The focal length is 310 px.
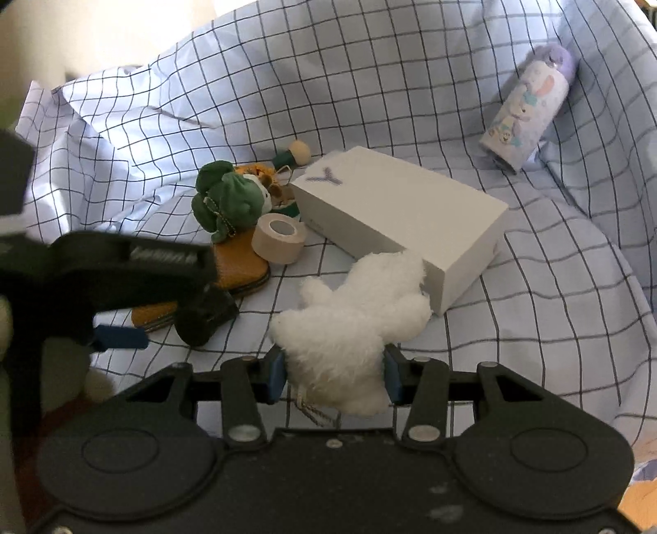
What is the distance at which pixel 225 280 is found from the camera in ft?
0.827

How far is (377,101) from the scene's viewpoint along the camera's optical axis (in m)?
0.362

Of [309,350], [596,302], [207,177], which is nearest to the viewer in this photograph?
[309,350]

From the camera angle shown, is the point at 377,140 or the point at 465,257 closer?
the point at 465,257

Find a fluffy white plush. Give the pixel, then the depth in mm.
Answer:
[352,324], 122 mm

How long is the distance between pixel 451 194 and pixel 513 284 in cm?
8.4

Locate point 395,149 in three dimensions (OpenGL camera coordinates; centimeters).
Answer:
(8.1, 16.8, -39.5)

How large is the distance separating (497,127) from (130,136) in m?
0.511

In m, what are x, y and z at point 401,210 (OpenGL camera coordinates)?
(0.048, 0.045, -0.220)

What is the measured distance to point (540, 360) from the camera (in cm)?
16.3

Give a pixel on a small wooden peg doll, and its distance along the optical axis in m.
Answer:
(294, 154), 0.397 m

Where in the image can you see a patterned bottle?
(529, 110)

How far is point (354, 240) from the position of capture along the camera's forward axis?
24.4 cm

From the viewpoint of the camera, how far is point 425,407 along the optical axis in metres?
0.065

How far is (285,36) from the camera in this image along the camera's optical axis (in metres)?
0.312

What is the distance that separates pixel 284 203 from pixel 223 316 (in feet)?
0.491

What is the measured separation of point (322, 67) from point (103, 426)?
1.379 ft

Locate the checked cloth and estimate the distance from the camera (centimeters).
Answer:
[554, 311], 18.2 centimeters

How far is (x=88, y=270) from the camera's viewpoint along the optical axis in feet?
0.302

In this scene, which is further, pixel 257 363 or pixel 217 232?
pixel 217 232

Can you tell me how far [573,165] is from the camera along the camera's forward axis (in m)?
0.258
